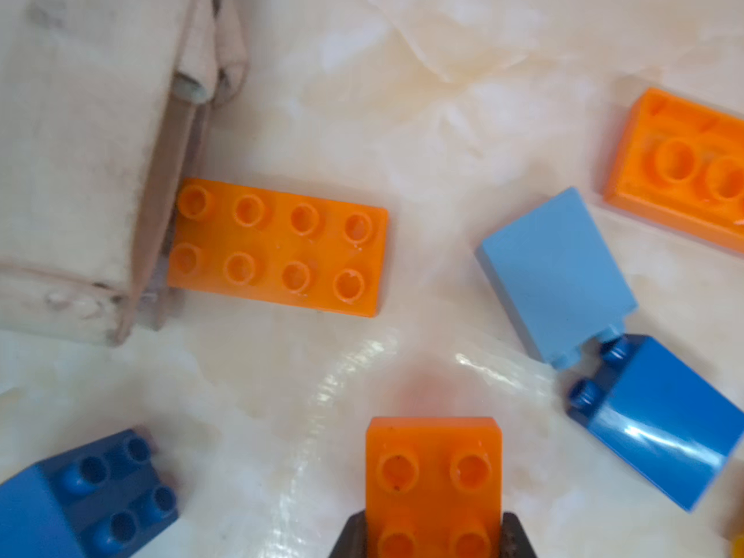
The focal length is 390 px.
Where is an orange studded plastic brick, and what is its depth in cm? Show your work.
Location: (434, 459)
Opposite edges: (367, 541), (498, 541)
Size in the image = 498 - 367 = 131 px
True size: about 2.8 cm
Distance = focal length * true size / size in the image = 390 * 2.8 / 131 = 8.3 cm
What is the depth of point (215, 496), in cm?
12.6
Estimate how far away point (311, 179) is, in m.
0.128
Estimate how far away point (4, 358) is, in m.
0.127
